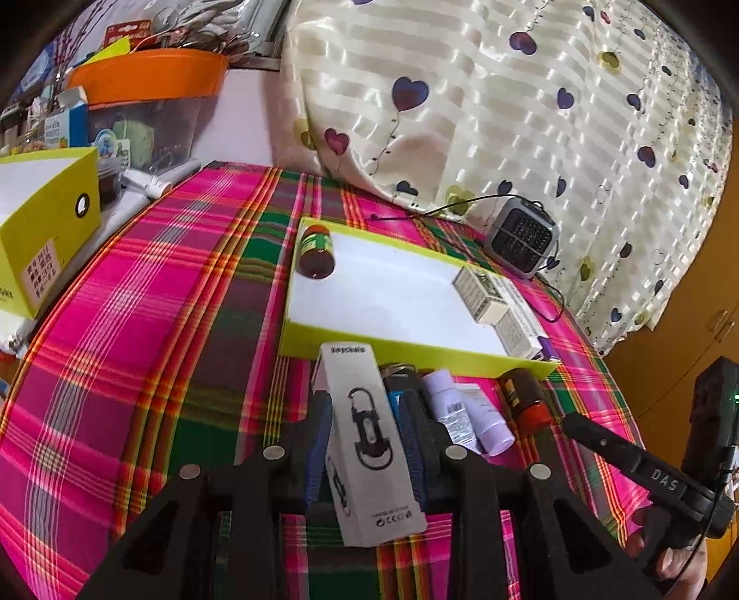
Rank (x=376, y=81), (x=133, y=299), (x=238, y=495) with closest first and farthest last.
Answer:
(x=238, y=495), (x=133, y=299), (x=376, y=81)

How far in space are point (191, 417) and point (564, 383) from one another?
0.383 m

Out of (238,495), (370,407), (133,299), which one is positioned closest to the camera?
(238,495)

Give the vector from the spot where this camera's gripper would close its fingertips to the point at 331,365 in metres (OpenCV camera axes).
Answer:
(-0.017, -0.014, 0.014)

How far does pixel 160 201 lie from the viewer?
0.878 feet

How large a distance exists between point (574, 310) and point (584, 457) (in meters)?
0.708

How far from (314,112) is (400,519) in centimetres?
50.8

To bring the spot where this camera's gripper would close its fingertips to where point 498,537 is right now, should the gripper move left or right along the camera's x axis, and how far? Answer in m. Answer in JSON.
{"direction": "right", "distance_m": 0.030}

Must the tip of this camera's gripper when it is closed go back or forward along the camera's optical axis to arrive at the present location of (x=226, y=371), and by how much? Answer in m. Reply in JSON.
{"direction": "forward", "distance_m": 0.032}

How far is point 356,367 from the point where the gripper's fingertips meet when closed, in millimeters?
22

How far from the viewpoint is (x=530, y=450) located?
0.198 m

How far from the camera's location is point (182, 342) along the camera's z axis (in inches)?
6.42

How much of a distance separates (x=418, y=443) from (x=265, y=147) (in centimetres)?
55.9

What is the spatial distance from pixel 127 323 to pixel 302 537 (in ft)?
0.597

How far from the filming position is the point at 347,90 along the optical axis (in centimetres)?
33.9

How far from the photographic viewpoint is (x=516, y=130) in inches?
15.99

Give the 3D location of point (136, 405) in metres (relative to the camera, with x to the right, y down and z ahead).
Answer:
(-0.135, 0.048, 0.121)

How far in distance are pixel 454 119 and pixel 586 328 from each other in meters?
0.870

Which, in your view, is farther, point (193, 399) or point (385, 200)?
point (385, 200)

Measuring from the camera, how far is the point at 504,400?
0.751 feet

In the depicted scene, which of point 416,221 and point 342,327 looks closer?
point 342,327

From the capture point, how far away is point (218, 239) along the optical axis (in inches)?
9.87

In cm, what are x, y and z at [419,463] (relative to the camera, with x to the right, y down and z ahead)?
(1.6, 4.3, 8.0)

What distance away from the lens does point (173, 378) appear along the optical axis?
5.67 inches

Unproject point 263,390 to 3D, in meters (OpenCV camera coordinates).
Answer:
(-0.063, 0.041, 0.165)

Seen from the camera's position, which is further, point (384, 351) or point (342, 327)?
point (342, 327)

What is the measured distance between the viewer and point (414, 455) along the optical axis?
8.6cm
